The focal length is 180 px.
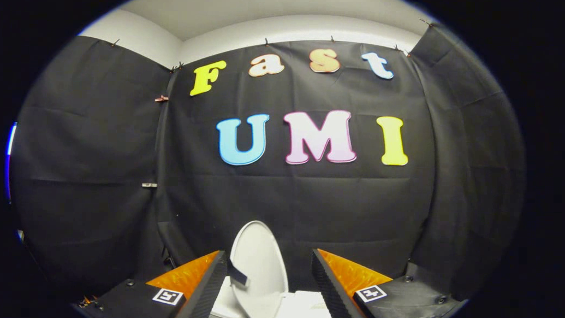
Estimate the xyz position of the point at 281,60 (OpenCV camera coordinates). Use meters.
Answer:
(0.010, -0.769, 1.041)

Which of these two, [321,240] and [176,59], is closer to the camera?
[321,240]

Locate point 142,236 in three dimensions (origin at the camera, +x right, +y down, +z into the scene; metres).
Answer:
(-0.896, 0.539, 0.775)

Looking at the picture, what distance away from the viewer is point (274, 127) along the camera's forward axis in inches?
35.69

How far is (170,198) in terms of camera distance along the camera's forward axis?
3.130 ft

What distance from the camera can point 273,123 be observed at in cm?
91.3

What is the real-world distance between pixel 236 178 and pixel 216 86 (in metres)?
0.730

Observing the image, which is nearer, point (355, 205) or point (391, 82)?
point (355, 205)

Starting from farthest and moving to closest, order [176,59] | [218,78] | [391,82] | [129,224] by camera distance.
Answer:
[176,59] > [218,78] > [391,82] > [129,224]

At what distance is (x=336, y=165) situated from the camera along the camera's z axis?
813 mm

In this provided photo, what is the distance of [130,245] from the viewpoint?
2.216 feet

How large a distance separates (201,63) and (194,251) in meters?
1.598

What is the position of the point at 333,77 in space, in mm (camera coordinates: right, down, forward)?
(315, -577, 959)

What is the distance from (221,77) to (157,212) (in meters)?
1.134

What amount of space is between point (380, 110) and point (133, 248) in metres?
1.768

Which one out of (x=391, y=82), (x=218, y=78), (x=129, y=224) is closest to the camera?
(x=129, y=224)

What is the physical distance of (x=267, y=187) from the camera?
84.7cm

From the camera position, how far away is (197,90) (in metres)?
1.086

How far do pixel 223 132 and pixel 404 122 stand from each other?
102.7cm

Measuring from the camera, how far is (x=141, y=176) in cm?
88.2

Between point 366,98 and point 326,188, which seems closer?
point 326,188

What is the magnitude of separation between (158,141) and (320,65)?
1.234 metres

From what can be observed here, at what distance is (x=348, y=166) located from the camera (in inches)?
31.68
